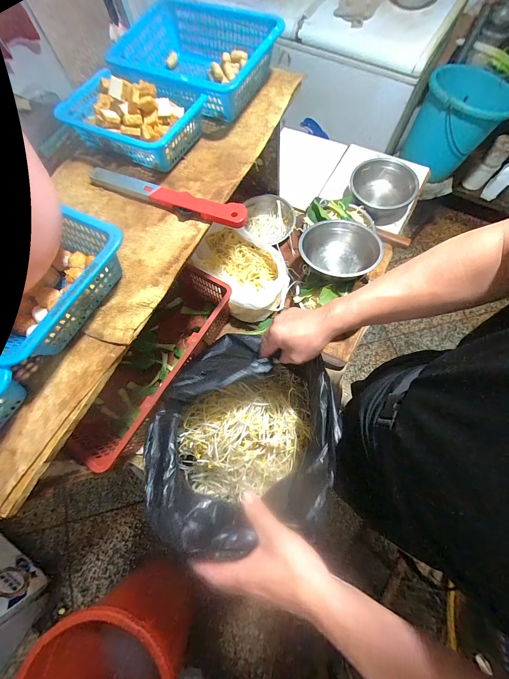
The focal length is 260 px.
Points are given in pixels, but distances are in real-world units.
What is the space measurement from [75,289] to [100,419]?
0.451 meters

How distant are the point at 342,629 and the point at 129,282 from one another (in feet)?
1.551

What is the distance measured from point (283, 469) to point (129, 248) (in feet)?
1.635

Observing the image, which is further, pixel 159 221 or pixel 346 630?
pixel 159 221

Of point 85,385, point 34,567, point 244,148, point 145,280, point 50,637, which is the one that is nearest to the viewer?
point 85,385

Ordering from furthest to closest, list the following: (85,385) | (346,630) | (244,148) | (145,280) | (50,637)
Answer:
1. (50,637)
2. (244,148)
3. (145,280)
4. (85,385)
5. (346,630)

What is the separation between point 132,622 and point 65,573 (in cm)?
65.1

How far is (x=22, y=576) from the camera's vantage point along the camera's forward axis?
104.6 centimetres

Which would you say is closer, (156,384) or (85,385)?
(85,385)

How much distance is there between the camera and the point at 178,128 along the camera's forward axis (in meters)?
0.438

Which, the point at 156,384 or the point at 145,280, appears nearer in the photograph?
the point at 145,280

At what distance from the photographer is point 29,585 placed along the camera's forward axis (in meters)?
1.023

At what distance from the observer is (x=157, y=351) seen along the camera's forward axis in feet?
2.310

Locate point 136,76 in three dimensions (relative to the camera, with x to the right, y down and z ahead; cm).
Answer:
(-21.8, -48.5, 47.9)

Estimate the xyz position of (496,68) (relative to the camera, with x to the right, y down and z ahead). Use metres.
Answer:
(1.083, -1.214, 1.165)

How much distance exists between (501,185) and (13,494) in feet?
7.511

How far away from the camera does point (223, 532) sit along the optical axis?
1.048ft

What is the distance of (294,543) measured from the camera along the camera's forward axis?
1.005 ft

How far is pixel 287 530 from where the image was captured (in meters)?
0.317

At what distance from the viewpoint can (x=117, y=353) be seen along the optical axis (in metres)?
0.355

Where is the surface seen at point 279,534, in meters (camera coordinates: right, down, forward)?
(0.030, 0.234, 0.313)

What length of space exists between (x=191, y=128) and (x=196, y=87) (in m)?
0.060

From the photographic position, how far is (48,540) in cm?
117.1
